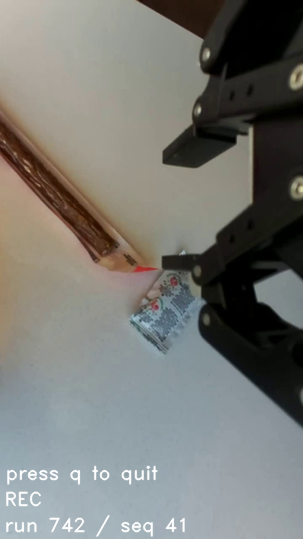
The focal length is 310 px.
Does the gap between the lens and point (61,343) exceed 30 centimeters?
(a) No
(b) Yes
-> a
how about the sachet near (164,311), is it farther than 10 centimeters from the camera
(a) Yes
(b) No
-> a
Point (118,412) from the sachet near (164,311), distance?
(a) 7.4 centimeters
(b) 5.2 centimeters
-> a
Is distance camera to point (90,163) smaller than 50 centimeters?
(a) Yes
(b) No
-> a
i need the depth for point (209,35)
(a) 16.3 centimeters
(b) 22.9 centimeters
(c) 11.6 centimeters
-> c
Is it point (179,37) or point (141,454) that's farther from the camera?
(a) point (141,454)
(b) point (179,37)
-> b
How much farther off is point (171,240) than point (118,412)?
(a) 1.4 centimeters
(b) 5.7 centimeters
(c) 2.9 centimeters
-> b
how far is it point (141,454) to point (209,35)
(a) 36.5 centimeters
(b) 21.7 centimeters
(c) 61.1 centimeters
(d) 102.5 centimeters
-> b
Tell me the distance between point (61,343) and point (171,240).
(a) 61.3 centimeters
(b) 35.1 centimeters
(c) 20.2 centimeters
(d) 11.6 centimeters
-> d
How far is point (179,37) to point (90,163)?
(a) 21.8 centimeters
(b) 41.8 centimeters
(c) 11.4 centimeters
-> a
